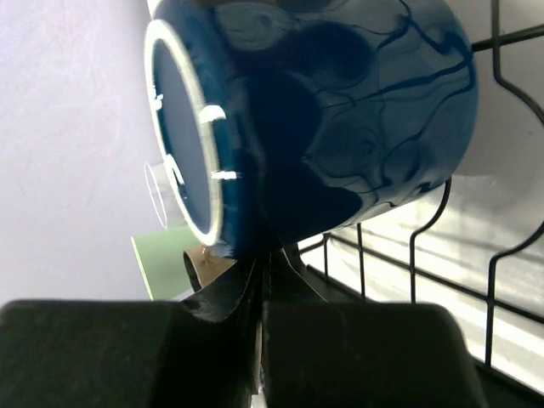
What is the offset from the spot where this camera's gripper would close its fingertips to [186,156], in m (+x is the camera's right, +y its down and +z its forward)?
(-0.023, -0.032, -0.047)

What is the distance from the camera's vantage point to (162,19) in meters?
0.084

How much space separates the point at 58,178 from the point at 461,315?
0.625 m

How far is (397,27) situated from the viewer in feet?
0.291

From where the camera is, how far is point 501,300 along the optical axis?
0.143 meters

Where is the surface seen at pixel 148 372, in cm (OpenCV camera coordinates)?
(-1.2, 1.5, 3.0)

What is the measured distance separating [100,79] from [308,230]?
594mm

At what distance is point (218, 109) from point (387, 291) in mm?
179

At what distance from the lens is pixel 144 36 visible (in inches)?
22.49

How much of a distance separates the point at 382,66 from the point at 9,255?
27.08 inches

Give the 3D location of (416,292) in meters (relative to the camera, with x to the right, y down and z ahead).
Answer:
(0.078, 0.051, 0.188)

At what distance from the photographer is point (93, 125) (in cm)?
57.1

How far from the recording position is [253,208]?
8.3 cm

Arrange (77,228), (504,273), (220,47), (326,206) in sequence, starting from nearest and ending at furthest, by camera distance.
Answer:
(220,47)
(326,206)
(504,273)
(77,228)

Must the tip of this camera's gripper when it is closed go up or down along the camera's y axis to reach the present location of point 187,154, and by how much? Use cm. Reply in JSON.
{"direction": "up", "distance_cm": 3.3}

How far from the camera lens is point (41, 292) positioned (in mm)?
599

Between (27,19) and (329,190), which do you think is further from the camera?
(27,19)

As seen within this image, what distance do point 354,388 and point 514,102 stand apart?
130 mm

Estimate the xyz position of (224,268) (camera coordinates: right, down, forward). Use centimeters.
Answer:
(-5.2, 6.4, 32.4)

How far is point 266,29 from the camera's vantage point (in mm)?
74

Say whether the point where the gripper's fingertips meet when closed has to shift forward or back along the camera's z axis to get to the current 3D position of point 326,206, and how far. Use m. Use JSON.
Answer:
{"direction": "back", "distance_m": 0.055}

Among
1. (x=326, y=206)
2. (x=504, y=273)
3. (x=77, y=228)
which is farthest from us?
(x=77, y=228)

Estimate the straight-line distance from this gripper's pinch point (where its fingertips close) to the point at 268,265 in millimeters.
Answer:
45

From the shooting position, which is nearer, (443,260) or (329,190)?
(329,190)

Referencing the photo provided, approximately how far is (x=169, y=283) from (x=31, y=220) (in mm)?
359

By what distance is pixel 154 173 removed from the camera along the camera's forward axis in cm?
37.8
